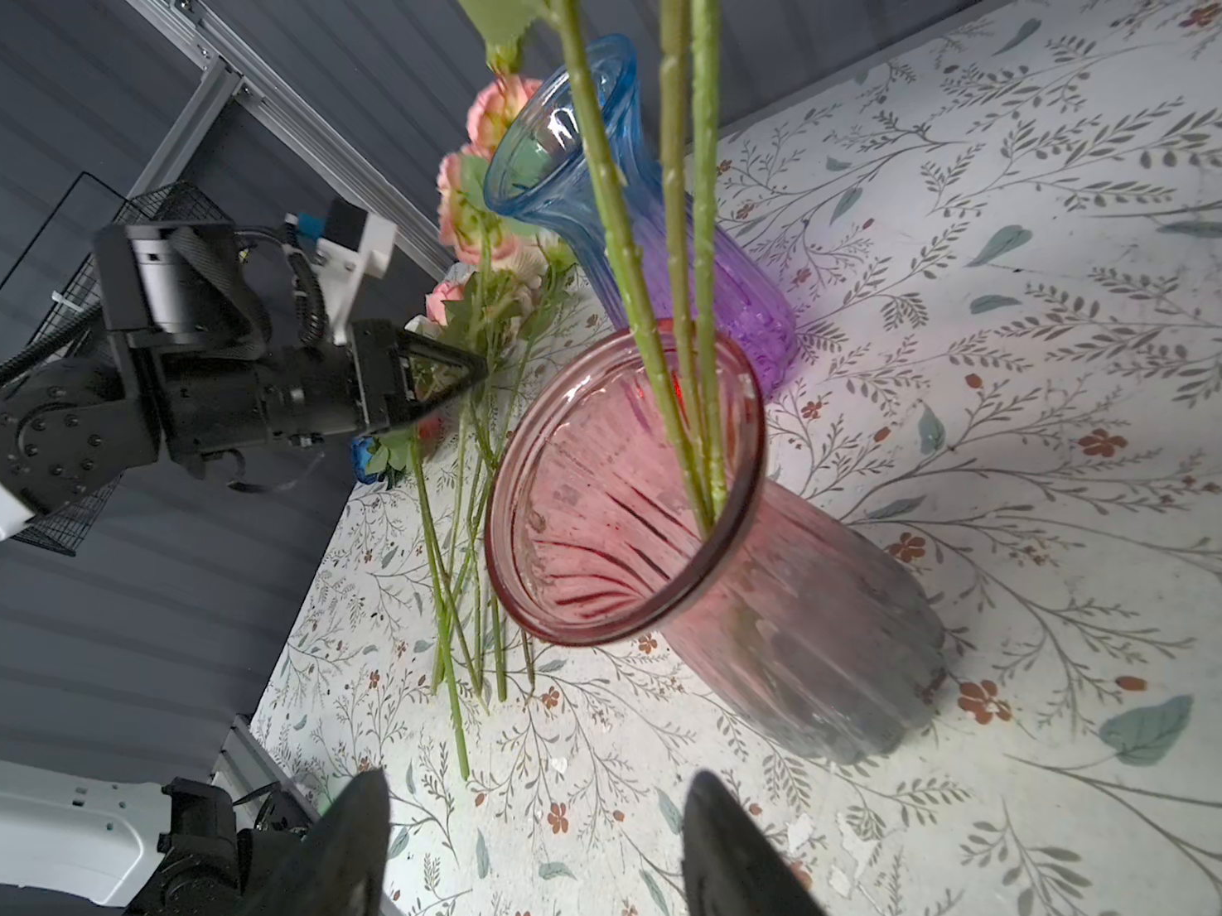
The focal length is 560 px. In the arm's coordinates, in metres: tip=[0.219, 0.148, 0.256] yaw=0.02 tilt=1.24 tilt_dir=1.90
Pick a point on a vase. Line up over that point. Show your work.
Vase: at (793, 615)
Where the gripper would land: (901, 884)
Offset right in the picture ≈ 0.021 m, after correcting for the viewing angle (in raw pixels, the point is left of the landing spot)
Offset up in the picture ≈ 0.066 m
Picture right, in the arm's axes = (cos(yaw), sin(yaw)) = (cos(0.02), sin(0.02)) = (1.000, 0.020)
Picture up, in the arm's axes = (-sin(yaw), cos(yaw)) = (-0.020, 1.000)
Move = offset right × picture right + offset up × picture up = 0.021 × (1.000, 0.020) + 0.066 × (-0.020, 1.000) = (0.020, 0.066) m
New position = tip + move = (0.219, 0.148) + (0.020, 0.066) = (0.239, 0.214) m
Distance to move = √(0.020² + 0.066²) = 0.069 m
Lined up before moving (within 0.02 m)? 0.069 ≥ 0.02, so no
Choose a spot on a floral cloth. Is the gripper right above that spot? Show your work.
Floral cloth: at (1053, 222)
Where the gripper would land: (901, 884)
Offset right in the picture ≈ 0.186 m
Offset up in the picture ≈ 0.280 m
Picture right, in the arm's axes = (cos(yaw), sin(yaw)) = (cos(0.02), sin(0.02)) = (1.000, 0.020)
Picture up, in the arm's axes = (-sin(yaw), cos(yaw)) = (-0.020, 1.000)
Move = offset right × picture right + offset up × picture up = 0.186 × (1.000, 0.020) + 0.280 × (-0.020, 1.000) = (0.180, 0.284) m
New position = tip + move = (0.219, 0.148) + (0.180, 0.284) = (0.399, 0.432) m
Distance to move = √(0.180² + 0.284²) = 0.336 m
Lined up (within 0.02 m)? 0.336 ≥ 0.02, so no
